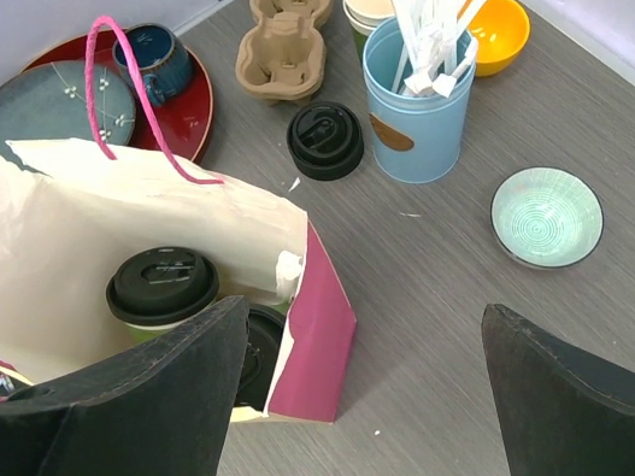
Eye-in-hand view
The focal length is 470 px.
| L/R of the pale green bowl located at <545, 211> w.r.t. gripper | Right |
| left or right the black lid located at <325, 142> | Left |
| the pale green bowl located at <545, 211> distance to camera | 0.510 m |
